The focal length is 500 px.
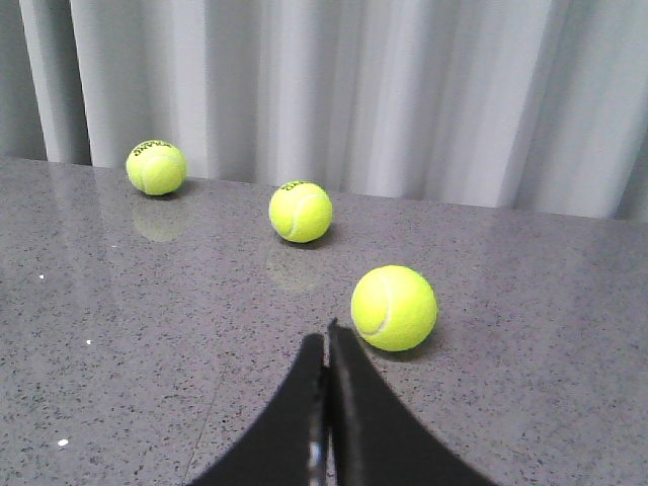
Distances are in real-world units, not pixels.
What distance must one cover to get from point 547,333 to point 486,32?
36.1 cm

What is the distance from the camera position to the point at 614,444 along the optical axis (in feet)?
1.102

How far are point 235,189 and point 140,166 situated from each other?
0.127m

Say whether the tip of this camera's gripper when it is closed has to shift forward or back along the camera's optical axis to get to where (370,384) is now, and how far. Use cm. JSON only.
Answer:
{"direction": "back", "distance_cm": 2.9}

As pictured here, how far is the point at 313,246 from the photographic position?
542 millimetres

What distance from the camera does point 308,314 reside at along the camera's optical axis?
0.435 m

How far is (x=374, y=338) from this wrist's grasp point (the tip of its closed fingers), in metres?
0.271

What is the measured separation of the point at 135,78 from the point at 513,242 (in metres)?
0.522

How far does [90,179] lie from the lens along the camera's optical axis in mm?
652

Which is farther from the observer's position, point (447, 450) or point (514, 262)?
point (514, 262)

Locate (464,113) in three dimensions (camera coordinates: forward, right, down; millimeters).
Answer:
(648, 186, -152)

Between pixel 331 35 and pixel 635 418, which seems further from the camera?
pixel 331 35

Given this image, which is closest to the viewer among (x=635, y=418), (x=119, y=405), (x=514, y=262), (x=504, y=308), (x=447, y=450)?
(x=447, y=450)

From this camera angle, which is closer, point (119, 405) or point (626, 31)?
point (119, 405)

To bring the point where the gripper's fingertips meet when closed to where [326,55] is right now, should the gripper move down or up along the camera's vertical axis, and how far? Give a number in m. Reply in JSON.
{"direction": "up", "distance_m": 0.247}

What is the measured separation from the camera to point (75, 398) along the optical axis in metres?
0.334

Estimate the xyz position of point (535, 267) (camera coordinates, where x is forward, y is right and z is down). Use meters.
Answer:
(0.541, 0.231, 0.039)

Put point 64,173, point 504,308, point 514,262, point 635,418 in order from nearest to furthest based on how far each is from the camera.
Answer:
point 635,418 < point 504,308 < point 514,262 < point 64,173

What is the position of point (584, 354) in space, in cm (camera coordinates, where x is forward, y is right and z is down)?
(41.8, 21.9, 10.3)

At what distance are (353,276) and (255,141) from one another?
0.943ft

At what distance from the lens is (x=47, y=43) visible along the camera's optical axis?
0.627 metres

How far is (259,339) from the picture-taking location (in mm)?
400

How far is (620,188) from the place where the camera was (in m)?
0.661

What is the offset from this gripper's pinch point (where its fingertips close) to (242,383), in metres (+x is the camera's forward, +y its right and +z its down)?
(0.241, -0.059, 0.077)

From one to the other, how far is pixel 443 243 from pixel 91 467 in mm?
414

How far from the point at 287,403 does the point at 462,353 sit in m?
0.353

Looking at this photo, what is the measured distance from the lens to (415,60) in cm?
60.0
